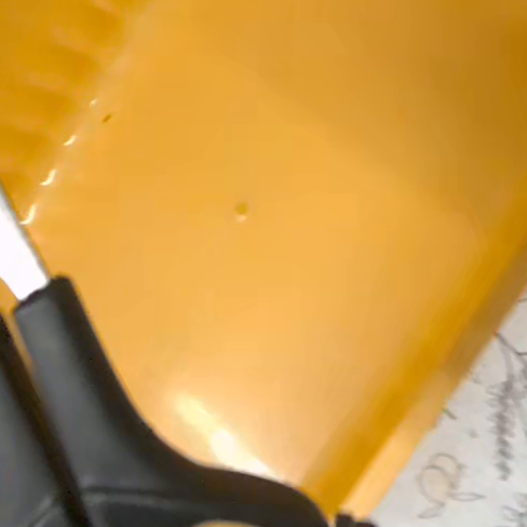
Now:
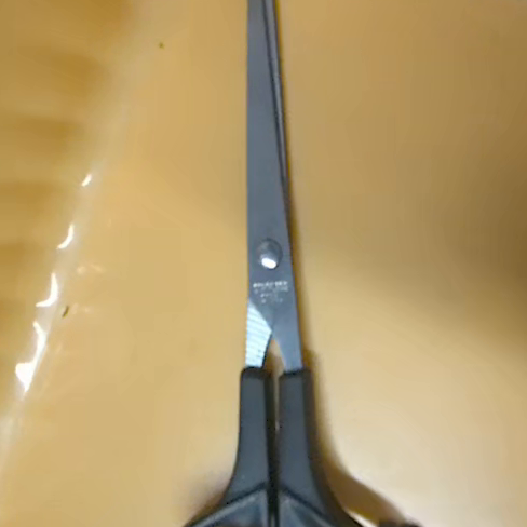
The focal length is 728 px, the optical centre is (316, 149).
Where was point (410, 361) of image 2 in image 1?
[350, 185]
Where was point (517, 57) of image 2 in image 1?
out of view
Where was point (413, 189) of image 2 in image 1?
[372, 68]
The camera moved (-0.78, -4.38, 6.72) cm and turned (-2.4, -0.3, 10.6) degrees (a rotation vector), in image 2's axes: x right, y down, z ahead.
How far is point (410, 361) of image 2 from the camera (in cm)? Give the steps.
In image 1: (350, 185)
Lens distortion: small, but non-square pixels can throw off triangulation
Estimated depth ≈ 15.8 cm
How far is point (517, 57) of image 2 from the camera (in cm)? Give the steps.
In image 1: out of view, so can't triangulate
Estimated depth ≈ 15.1 cm
